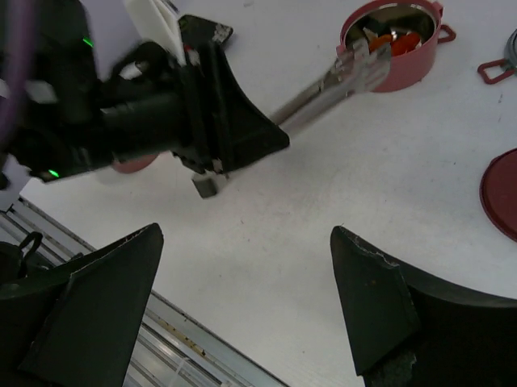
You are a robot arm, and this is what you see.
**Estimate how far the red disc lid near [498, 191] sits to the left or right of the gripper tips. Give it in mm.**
293 millimeters to the right

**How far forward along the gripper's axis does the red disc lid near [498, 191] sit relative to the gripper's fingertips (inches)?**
6.5 inches

